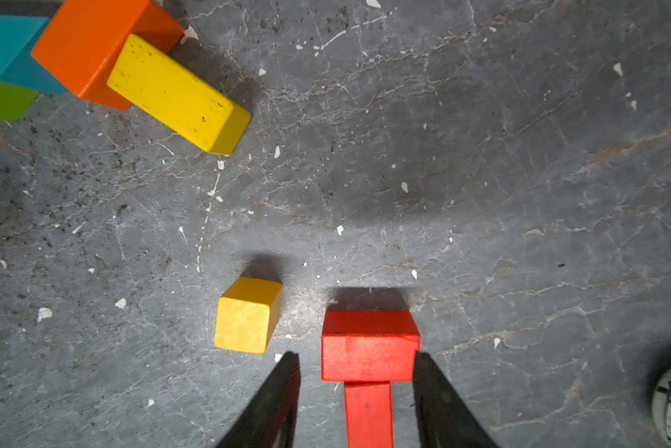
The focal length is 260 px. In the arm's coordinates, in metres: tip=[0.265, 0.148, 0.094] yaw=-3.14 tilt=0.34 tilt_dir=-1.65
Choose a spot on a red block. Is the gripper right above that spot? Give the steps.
Red block: at (369, 341)
Going straight down, the gripper lands at: (360, 276)
Offset right in the image ≈ 0.006 m
Offset up in the image ≈ -0.028 m
Image right, in the arm's axes = (cos(yaw), sin(yaw)) = (cos(-3.14), sin(-3.14)) = (-1.000, -0.002)
Image up, in the arm's axes = (-sin(yaw), cos(yaw)) = (0.002, -1.000)
Move = offset right × image right + offset up × image up = 0.006 × (-1.000, -0.002) + (-0.028) × (0.002, -1.000) = (-0.006, 0.028) m
New position = tip + move = (0.265, 0.148) + (-0.006, 0.028) = (0.259, 0.176) m
Length of the move = √((-0.006)² + 0.028²) = 0.029 m
Lined up (within 0.02 m)? 0.029 ≥ 0.02, so no
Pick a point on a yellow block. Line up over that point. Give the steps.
Yellow block: at (148, 78)
Going straight down, the gripper lands at: (360, 276)
Offset right in the image ≈ -0.108 m
Offset up in the image ≈ 0.108 m
Image right, in the arm's axes = (cos(yaw), sin(yaw)) = (cos(-3.14), sin(-3.14)) = (-1.000, -0.002)
Image up, in the arm's axes = (-sin(yaw), cos(yaw)) = (0.002, -1.000)
Move = offset right × image right + offset up × image up = -0.108 × (-1.000, -0.002) + 0.108 × (0.002, -1.000) = (0.108, -0.108) m
New position = tip + move = (0.265, 0.148) + (0.108, -0.108) = (0.373, 0.040) m
Length of the move = √(0.108² + (-0.108)²) = 0.153 m
Already lined up (within 0.02 m)? 0.153 ≥ 0.02, so no
